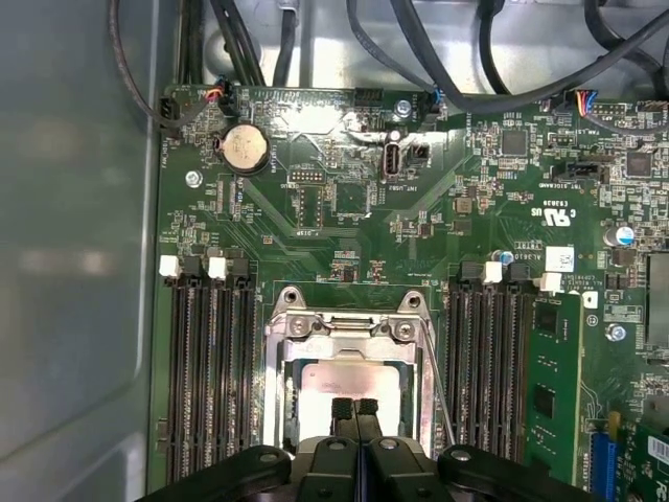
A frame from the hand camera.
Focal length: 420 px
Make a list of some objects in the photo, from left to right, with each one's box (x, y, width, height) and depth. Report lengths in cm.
- black cable: [108, 0, 100, 129], 14.8 cm
- green motherboard: [148, 87, 521, 414], 18.9 cm
- black cable: [177, 0, 15, 85], 20.4 cm
- silver screw: [185, 170, 18, 18], 18.8 cm
- black cable: [188, 0, 16, 85], 20.5 cm
- black cable: [210, 0, 43, 86], 20.0 cm
- black cable: [220, 0, 46, 87], 19.9 cm
- black cable: [273, 9, 24, 78], 20.5 cm
- silver screw: [290, 317, 18, 19], 18.2 cm
- black cable: [391, 0, 278, 114], 13.9 cm
- silver screw: [394, 99, 18, 19], 18.9 cm
- silver screw: [397, 323, 18, 17], 18.2 cm
- silver screw: [451, 450, 20, 12], 10.5 cm
- black cable: [477, 0, 34, 94], 19.6 cm
- black cable: [584, 0, 85, 98], 17.8 cm
- silver screw: [606, 324, 20, 18], 18.5 cm

